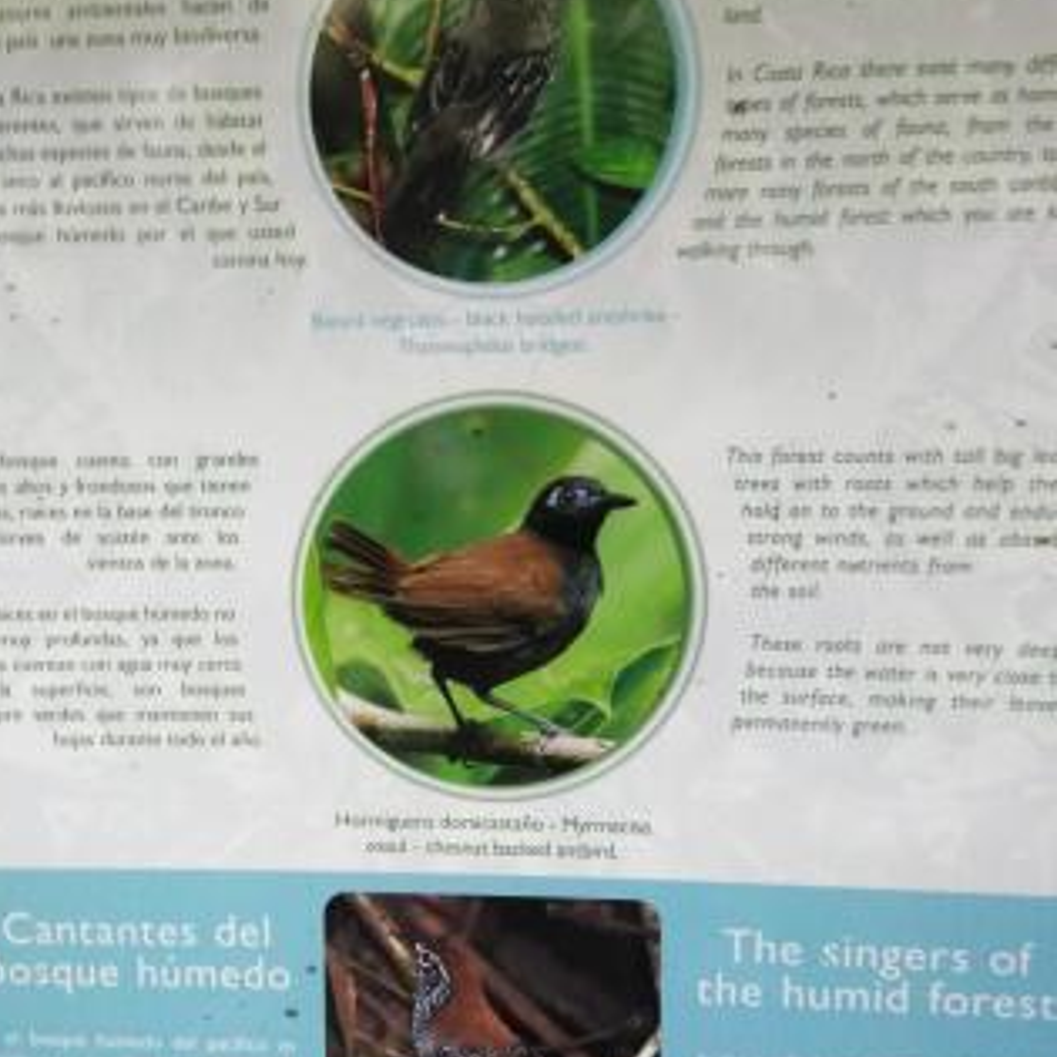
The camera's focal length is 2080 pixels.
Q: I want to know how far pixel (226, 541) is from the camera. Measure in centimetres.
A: 97.2
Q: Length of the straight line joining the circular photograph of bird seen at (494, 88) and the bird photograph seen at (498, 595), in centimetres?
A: 23.2
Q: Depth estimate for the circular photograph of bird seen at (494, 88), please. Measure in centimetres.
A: 94.3
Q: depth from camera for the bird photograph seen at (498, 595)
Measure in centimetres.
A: 96.7
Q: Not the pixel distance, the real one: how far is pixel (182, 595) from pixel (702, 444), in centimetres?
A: 25.3
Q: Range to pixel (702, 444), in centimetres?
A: 94.4
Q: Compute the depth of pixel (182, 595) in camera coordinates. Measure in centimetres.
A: 97.7
